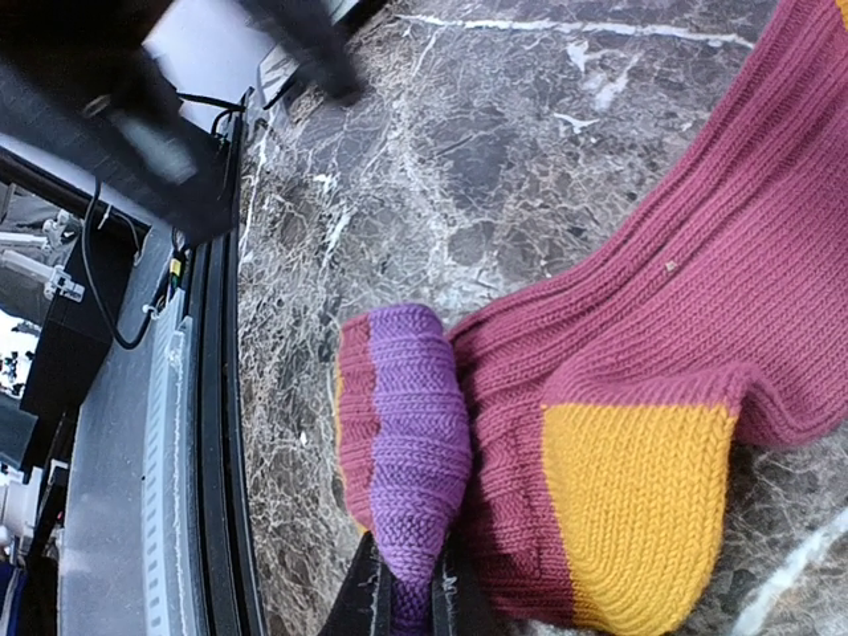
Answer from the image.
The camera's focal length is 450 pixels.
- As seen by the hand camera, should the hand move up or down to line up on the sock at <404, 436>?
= up
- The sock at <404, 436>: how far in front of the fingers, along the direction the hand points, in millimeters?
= 6
